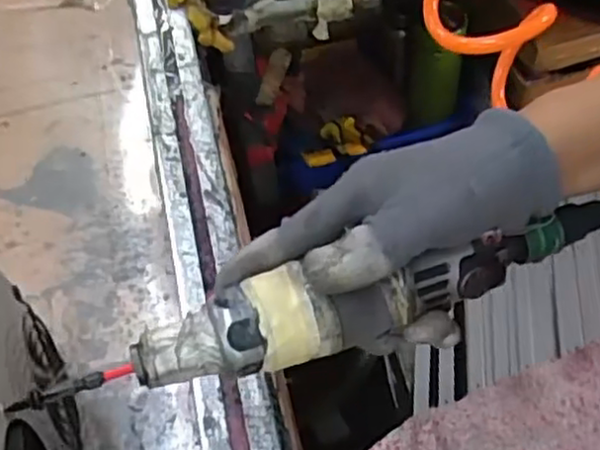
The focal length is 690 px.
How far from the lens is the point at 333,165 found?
2.793ft

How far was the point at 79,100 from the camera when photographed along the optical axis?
1.623 feet

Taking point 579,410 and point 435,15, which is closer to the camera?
point 435,15

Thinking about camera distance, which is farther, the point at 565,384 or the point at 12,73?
the point at 12,73

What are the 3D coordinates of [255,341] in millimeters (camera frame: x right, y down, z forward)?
(-18, 48, 290)

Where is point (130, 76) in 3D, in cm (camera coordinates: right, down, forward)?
(-11.9, -10.5, 50.4)

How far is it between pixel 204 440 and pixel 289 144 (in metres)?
0.554

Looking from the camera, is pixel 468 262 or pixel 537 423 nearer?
pixel 468 262

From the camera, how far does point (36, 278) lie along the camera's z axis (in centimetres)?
42.3

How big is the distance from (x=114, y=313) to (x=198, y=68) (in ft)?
0.621

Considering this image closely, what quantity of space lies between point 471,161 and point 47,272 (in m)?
0.264

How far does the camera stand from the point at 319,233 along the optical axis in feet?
1.027

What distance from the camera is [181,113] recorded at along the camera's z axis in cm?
48.1

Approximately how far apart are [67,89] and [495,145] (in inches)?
12.82

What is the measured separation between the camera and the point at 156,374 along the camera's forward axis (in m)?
0.287

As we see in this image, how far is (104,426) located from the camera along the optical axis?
0.374m

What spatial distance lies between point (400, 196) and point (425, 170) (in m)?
0.015

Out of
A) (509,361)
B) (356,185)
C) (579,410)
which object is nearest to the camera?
(356,185)

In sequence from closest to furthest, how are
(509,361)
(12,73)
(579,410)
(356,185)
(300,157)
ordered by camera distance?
(356,185) < (579,410) < (12,73) < (509,361) < (300,157)

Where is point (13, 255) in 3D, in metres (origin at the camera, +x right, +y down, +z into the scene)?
(-0.170, 0.018, 0.433)

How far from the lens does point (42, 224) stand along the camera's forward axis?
0.443 meters

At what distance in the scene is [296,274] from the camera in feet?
0.991

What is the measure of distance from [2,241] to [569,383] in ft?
1.239
